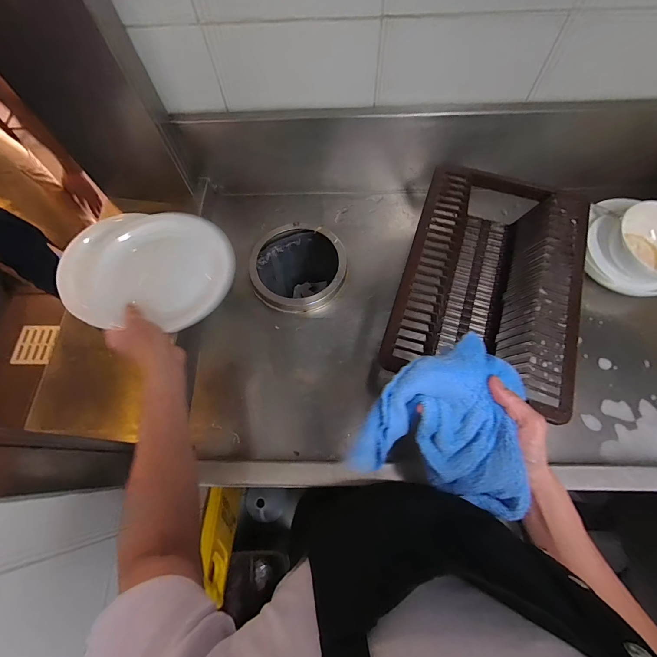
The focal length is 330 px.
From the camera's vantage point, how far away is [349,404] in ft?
2.19

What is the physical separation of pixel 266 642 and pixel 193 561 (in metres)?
0.22

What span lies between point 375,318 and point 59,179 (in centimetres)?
118.6

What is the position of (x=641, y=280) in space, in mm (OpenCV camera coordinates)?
(646, -100, 684)

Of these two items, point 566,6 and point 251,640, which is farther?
point 566,6

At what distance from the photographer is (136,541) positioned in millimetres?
370

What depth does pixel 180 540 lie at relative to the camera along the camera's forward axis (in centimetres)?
38.1

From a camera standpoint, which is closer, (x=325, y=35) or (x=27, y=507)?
(x=27, y=507)

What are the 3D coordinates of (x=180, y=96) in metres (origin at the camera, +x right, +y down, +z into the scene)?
(-0.293, -0.459, 0.655)

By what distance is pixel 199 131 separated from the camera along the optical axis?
29.78 inches

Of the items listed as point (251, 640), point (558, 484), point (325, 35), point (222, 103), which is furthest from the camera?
point (222, 103)

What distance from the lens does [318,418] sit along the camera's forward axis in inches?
25.95

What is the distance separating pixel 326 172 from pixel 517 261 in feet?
1.65

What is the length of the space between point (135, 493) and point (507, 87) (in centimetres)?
92.3

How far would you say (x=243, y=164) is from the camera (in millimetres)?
823

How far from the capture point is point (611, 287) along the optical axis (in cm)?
72.1

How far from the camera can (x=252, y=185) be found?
85.7 centimetres

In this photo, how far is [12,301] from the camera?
5.663ft

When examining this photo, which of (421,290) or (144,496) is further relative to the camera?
(421,290)

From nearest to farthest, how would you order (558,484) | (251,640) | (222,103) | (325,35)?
(251,640)
(558,484)
(325,35)
(222,103)

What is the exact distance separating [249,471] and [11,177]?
3.577ft

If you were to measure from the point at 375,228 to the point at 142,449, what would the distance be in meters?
0.66

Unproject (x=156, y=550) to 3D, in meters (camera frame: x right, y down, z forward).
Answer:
(-0.191, 0.248, 0.369)
